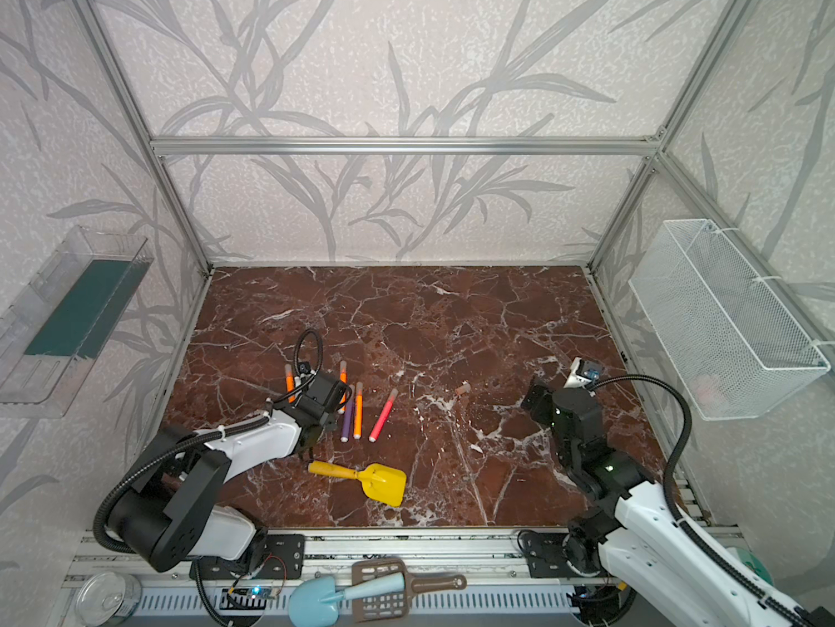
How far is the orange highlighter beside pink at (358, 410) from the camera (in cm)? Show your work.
Edge pixels: (358, 381), (358, 439)
Real size ≈ 13.5 cm
Apparent size = 439 − 381 = 58 px
Focal length ≈ 410 px
Depth = focal length × real size ÷ apparent size = 410 × 13.5 ÷ 58 = 95.4 cm
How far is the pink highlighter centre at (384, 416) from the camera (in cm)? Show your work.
Edge pixels: (371, 442), (397, 390)
Real size ≈ 13.4 cm
Apparent size = √((397 − 371)² + (442 − 390)²) = 58 px
Depth = focal length × real size ÷ apparent size = 410 × 13.4 ÷ 58 = 94.7 cm
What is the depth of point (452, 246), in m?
1.243
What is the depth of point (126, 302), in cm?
72.7
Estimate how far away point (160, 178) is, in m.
1.006
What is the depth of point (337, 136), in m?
0.968
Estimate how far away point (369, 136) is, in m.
0.971
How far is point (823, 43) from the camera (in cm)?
63.8
